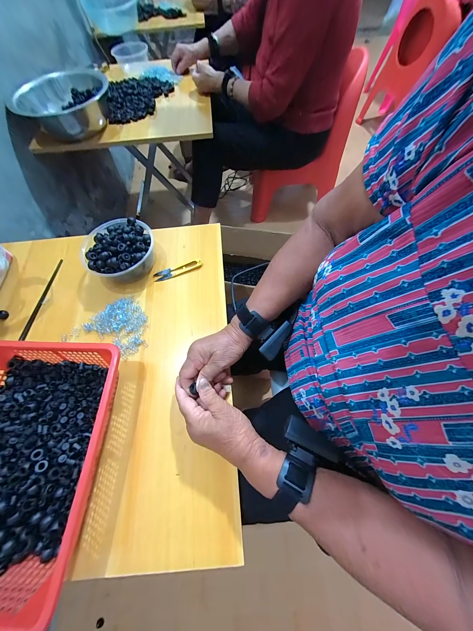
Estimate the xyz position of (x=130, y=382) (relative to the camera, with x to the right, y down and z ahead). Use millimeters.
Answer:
(-186, 117, 375)

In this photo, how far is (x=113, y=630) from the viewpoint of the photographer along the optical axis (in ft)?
1.931

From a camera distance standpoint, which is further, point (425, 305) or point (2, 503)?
point (2, 503)

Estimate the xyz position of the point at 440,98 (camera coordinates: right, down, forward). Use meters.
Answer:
(0.142, -0.151, 0.148)

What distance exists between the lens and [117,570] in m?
0.277

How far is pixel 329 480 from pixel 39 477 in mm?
388

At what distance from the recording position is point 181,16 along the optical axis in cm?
97.5

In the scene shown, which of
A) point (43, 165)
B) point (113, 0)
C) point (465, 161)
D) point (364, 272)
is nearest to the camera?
point (465, 161)

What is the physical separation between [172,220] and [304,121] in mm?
778

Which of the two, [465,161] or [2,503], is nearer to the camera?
[465,161]

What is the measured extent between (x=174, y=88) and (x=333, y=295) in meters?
1.010

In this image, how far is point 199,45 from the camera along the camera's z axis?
0.724 metres

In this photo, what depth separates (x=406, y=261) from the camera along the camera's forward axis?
16.7 cm

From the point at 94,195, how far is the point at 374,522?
1.304 m

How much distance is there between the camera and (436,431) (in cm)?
15.1

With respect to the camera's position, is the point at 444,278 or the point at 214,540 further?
the point at 214,540

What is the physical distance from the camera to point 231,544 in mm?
286

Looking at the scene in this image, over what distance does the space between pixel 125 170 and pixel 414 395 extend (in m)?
1.750

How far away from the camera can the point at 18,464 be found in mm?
307

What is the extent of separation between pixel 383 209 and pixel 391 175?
3.1 centimetres

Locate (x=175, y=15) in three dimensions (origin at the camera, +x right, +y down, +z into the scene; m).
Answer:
(-0.269, -1.313, 0.935)

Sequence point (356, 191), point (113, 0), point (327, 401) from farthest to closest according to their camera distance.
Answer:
point (113, 0)
point (327, 401)
point (356, 191)

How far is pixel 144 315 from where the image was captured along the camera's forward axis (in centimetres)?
42.2
